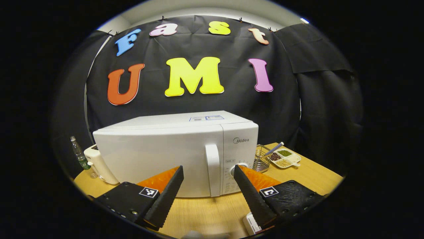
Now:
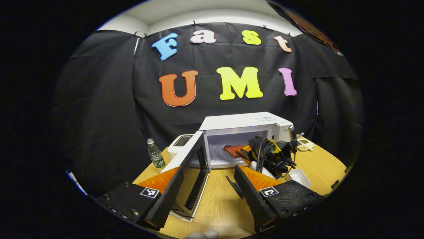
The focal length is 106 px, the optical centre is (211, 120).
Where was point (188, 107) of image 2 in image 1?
[131, 105]
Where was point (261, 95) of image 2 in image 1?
[221, 90]
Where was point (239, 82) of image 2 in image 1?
[192, 75]
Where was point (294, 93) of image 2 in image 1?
[270, 88]
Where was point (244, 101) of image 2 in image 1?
[199, 98]
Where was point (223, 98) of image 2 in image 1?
[169, 94]
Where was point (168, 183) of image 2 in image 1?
on the gripper
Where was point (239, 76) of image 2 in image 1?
[194, 67]
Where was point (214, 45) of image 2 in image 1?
[172, 37]
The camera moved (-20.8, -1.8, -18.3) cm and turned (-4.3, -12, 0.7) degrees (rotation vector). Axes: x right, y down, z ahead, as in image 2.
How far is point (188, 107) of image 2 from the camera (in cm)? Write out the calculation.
Same point in image 1: (131, 105)
Lens distortion: too large to triangulate
Estimated depth ~ 73.9 cm
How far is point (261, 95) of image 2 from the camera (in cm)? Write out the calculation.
Same point in image 1: (221, 90)
Lens distortion: too large to triangulate
Estimated depth ~ 73.3 cm
